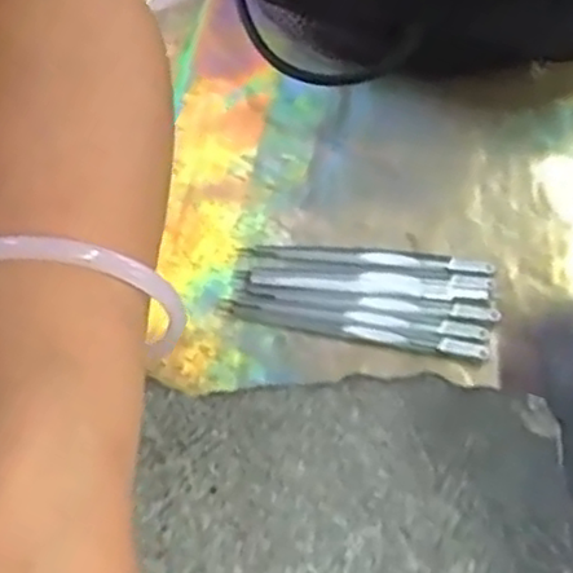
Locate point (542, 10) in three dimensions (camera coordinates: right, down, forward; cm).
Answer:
(12.4, -13.5, 40.0)

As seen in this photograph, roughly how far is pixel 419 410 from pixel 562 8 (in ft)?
0.76

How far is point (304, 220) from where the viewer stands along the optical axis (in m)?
0.37

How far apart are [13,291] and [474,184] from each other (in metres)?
0.27

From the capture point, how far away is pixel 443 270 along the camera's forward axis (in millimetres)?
359

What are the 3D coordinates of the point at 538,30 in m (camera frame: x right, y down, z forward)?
(0.122, -0.125, 0.400)

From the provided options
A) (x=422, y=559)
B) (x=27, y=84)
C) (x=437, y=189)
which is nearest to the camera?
(x=27, y=84)

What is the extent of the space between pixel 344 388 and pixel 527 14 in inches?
9.23

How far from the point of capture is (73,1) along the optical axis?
0.767 feet

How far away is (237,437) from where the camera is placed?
0.26m

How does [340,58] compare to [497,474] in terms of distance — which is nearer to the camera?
[497,474]

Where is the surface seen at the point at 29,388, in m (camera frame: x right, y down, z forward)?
(-0.048, 0.019, 0.153)

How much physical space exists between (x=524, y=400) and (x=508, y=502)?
33mm

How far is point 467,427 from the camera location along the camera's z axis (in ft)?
0.88

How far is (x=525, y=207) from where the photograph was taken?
385mm

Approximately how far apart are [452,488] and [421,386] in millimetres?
33

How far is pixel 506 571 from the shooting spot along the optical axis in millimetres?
249

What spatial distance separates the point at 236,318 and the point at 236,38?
173 millimetres

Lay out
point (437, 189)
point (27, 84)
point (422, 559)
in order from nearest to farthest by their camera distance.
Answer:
point (27, 84)
point (422, 559)
point (437, 189)

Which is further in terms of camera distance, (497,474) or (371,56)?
(371,56)

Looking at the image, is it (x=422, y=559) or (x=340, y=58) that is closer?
(x=422, y=559)

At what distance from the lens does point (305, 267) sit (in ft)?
1.16

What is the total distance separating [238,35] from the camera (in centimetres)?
43.4
